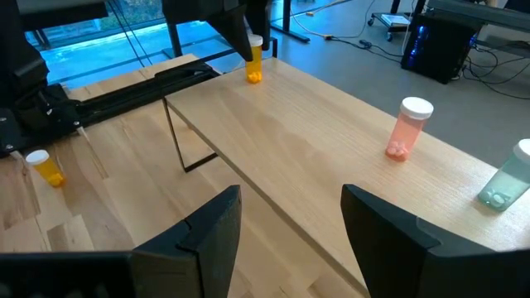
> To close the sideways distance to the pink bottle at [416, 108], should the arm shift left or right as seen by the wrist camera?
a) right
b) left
a
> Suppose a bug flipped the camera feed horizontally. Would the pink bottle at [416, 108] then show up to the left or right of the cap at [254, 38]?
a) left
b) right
a
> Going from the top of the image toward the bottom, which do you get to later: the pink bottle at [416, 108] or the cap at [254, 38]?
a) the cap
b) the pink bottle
b
